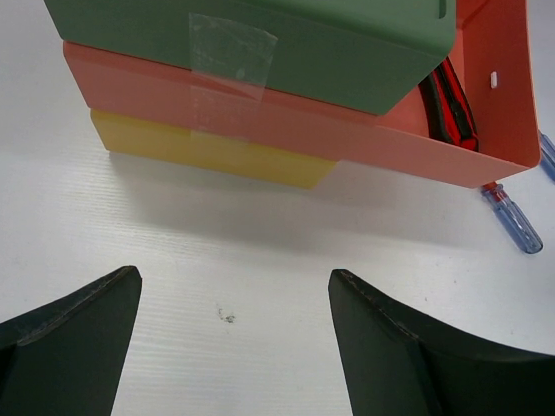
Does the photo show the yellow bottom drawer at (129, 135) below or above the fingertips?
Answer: above
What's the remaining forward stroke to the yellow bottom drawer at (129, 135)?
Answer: 180mm
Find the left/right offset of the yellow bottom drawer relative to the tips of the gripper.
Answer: left 93mm
